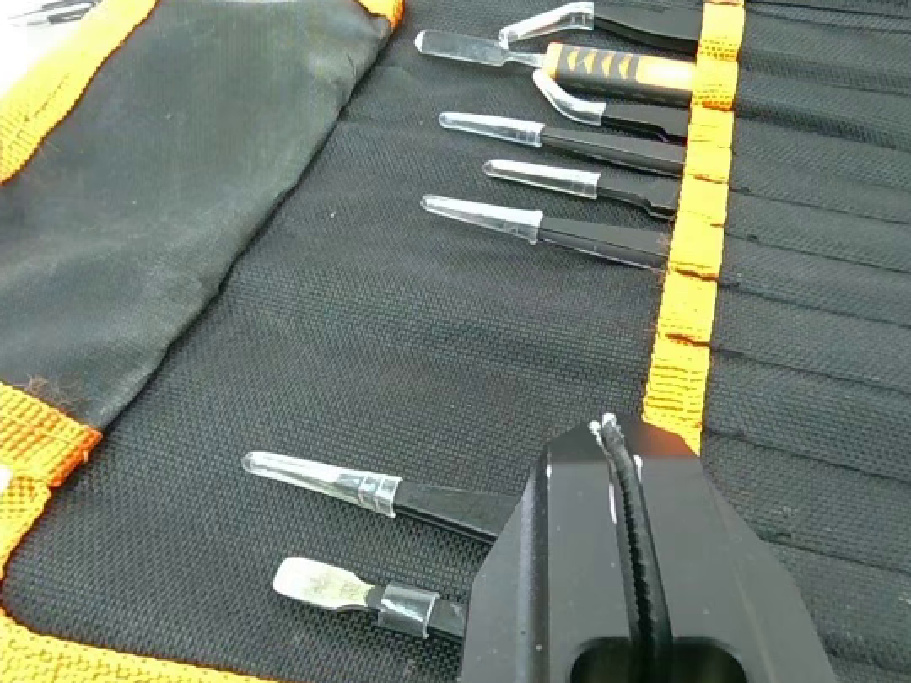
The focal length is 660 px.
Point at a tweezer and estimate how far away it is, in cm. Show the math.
Pixel: (643, 154)
Edges: (441, 114), (684, 162)
Span in the image = √((684 − 441)² + (162 − 114)²) = 248 px
Physical span ≈ 6.1 cm
Distance from the camera = focal length × physical span ÷ span in the image = 660 × 6.1 ÷ 248 = 16.2 cm
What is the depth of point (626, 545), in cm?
6.8
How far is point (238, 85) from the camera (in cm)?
15.6
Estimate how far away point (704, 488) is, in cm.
7.7
